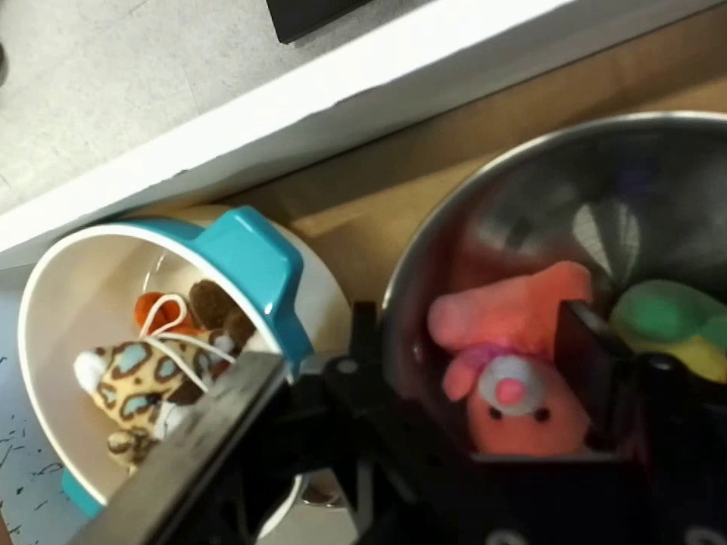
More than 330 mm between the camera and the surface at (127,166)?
No

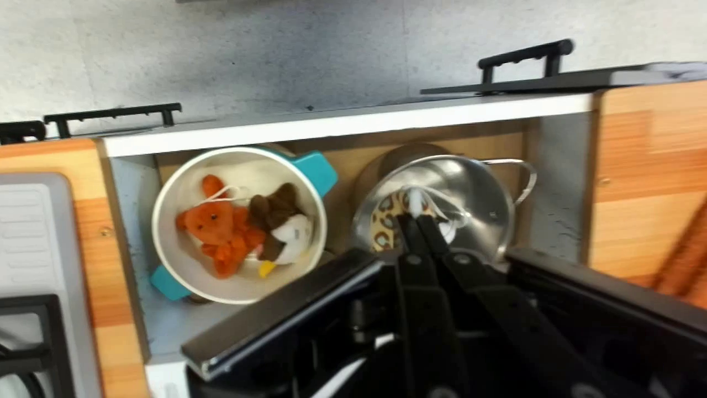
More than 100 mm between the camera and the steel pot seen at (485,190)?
Yes

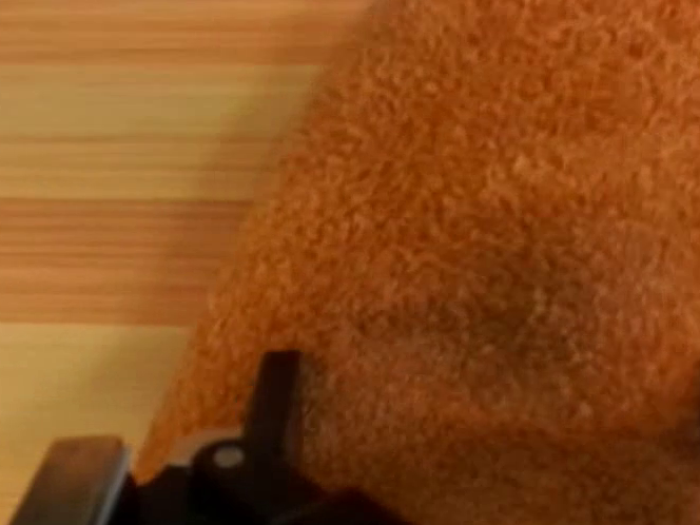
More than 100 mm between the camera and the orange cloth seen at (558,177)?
Yes

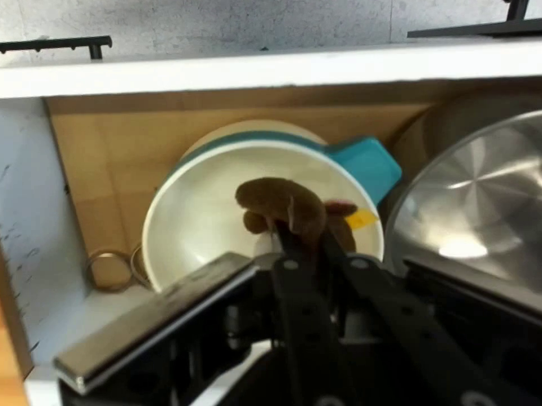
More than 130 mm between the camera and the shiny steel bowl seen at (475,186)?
Yes

